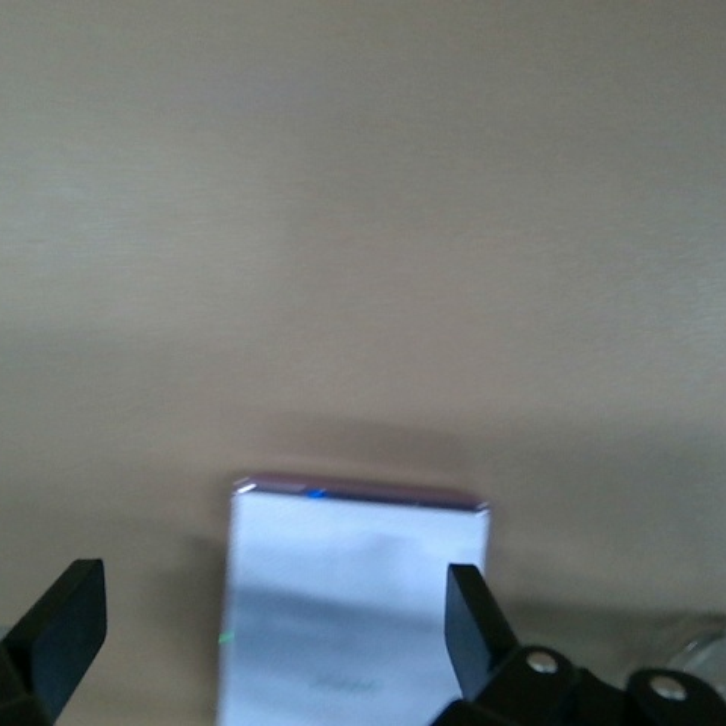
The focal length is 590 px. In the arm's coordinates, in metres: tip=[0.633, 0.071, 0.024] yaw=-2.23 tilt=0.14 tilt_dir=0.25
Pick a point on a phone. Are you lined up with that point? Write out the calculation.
Phone: pixel (331, 639)
Where the gripper would land: (288, 561)
Gap right in the picture ≈ 0.013 m
Gap up in the picture ≈ -0.023 m
Picture right, in the arm's axes = (cos(yaw), sin(yaw)) = (cos(-2.23), sin(-2.23)) = (-0.612, -0.790)
Picture up, in the arm's axes = (-sin(yaw), cos(yaw)) = (0.790, -0.612)
Move = gap right × picture right + gap up × picture up = 0.013 × (-0.612, -0.790) + (-0.023) × (0.790, -0.612) = (-0.026, 0.004) m
Target = tip + move = (0.633, 0.071) + (-0.026, 0.004) = (0.607, 0.075) m
Length of the move = √((-0.026)² + 0.004²) = 0.026 m
Lined up (within 0.02 m)? 0.026 ≥ 0.02, so no
